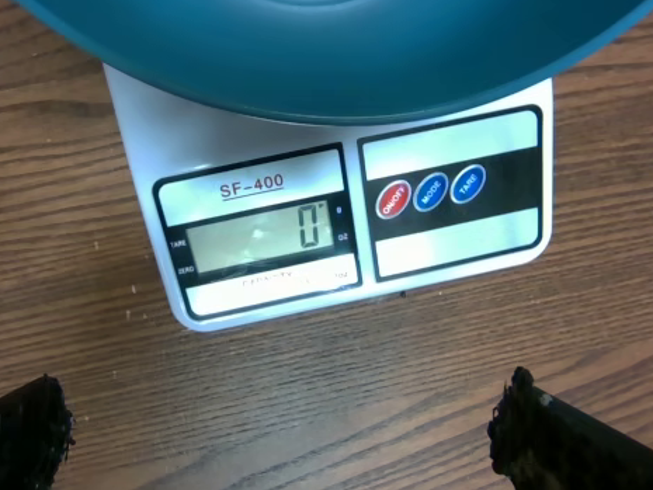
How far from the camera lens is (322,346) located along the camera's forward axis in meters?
0.20

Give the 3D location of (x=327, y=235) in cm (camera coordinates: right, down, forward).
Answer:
(0.0, -0.4, 17.1)

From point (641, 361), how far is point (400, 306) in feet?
0.40

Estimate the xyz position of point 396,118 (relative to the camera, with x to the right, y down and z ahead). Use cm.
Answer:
(1.2, -2.2, 8.1)

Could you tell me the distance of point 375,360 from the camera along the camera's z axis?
0.669ft

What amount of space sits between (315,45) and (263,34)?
0.01 meters

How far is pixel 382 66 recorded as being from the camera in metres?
0.12

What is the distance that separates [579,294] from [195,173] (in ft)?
0.57

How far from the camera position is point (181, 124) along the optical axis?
15.0 centimetres

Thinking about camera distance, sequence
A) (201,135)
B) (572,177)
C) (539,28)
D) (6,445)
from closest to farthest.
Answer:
(6,445)
(539,28)
(201,135)
(572,177)

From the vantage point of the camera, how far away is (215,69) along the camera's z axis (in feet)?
0.31

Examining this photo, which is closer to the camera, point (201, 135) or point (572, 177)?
point (201, 135)

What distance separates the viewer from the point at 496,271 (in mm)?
204

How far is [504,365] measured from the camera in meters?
0.21

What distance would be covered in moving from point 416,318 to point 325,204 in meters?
0.07

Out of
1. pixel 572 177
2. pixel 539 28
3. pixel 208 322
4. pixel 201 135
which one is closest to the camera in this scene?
pixel 539 28

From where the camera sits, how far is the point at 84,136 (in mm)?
167

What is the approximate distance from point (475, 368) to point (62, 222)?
0.19 m

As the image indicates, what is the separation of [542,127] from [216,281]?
0.13 m

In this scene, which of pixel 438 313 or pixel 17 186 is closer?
pixel 17 186

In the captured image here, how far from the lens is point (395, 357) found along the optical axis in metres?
0.20

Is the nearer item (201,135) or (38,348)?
(201,135)

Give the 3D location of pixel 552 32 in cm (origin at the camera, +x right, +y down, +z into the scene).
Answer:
(4.5, -4.2, 9.3)
